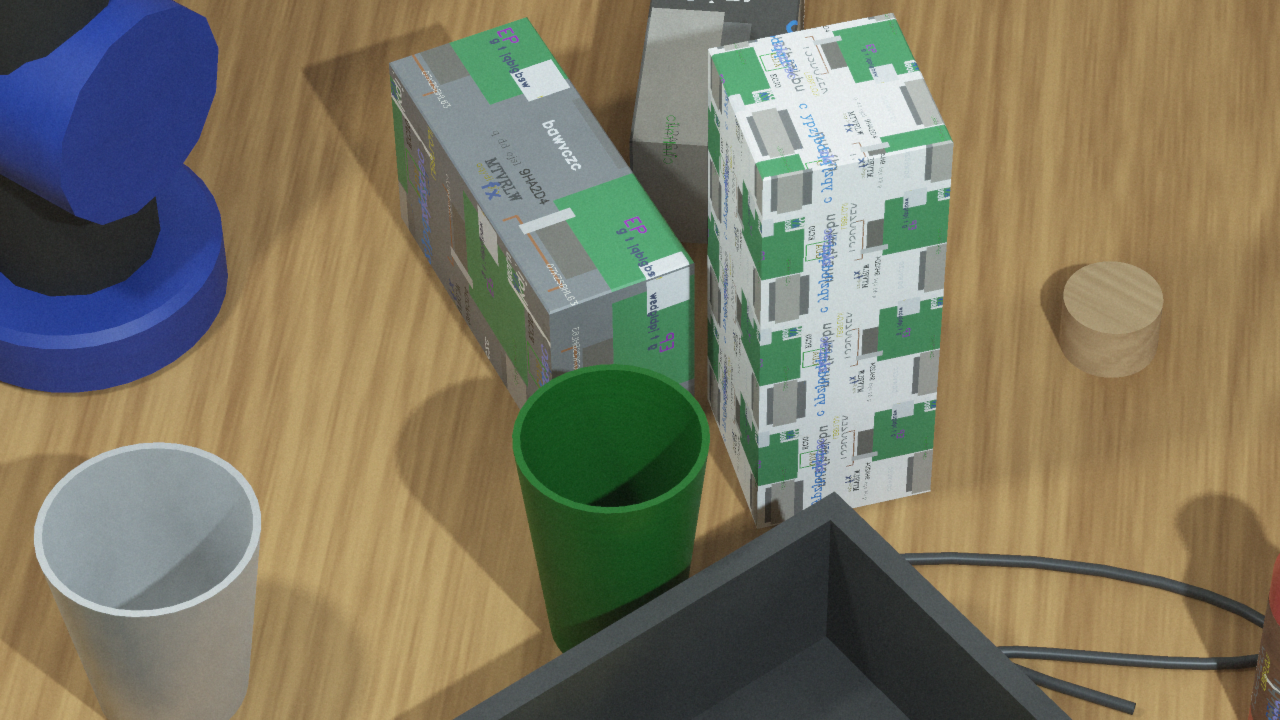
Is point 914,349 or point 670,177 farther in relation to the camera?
point 670,177

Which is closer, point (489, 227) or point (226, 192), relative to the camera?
point (489, 227)

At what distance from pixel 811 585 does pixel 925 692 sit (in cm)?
6.2

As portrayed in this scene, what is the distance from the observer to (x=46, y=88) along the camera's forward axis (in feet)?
5.062

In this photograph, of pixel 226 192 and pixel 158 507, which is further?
pixel 226 192

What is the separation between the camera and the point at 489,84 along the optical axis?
164.6 cm

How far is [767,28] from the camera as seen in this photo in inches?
67.54

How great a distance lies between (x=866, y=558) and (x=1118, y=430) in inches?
7.26

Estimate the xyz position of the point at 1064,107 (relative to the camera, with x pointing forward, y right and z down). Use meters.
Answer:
(1.768, 0.190, -0.113)

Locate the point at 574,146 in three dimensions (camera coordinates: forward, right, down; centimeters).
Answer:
(162.1, -2.7, -8.8)

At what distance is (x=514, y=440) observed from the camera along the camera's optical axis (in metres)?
1.490

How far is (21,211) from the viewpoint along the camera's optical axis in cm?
161.5

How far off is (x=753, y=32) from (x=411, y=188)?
16.4 centimetres

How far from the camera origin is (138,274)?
65.23 inches

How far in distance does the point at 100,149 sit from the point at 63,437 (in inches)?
5.57

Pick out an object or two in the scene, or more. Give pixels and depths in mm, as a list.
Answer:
- cup [152,559]: 1547 mm

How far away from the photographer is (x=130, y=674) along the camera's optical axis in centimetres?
149.3

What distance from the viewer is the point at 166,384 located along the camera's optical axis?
5.452ft
